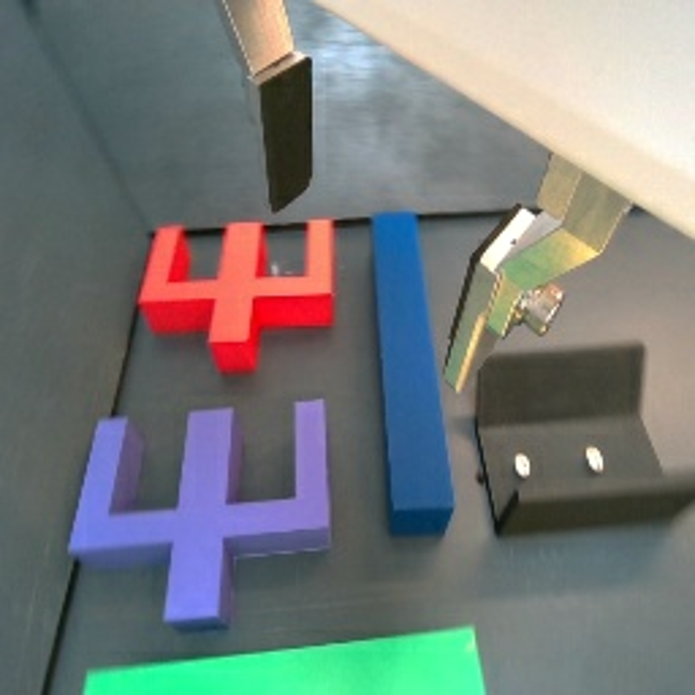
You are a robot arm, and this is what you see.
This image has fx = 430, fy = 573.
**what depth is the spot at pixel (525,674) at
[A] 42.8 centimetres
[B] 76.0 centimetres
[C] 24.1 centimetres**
C

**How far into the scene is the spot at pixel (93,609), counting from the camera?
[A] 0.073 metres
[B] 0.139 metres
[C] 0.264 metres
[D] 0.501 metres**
C

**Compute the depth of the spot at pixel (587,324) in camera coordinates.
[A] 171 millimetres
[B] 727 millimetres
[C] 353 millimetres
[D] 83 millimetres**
C

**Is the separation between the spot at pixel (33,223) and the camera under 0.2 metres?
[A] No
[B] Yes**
A

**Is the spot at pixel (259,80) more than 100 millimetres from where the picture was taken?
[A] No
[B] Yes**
B

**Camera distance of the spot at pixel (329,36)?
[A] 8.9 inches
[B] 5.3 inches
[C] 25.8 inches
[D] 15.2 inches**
D

